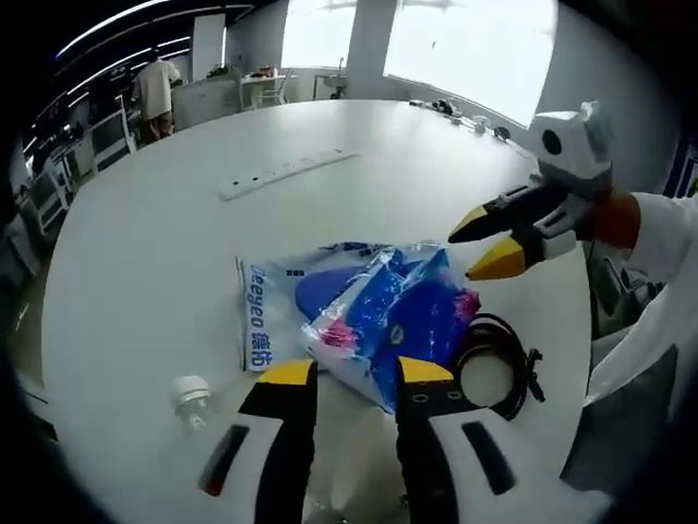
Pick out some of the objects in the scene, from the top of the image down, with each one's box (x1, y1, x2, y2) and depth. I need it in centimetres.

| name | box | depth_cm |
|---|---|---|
| chair | [231, 67, 251, 112] | 92.7 |
| chair | [254, 69, 293, 107] | 195.4 |
| white power strip | [218, 148, 359, 201] | 30.8 |
| white wet wipes pack | [237, 242, 443, 371] | 18.8 |
| blue plastic package | [303, 249, 480, 412] | 16.3 |
| black coiled cable | [450, 313, 545, 420] | 19.5 |
| clear plastic bottle | [171, 376, 215, 434] | 9.4 |

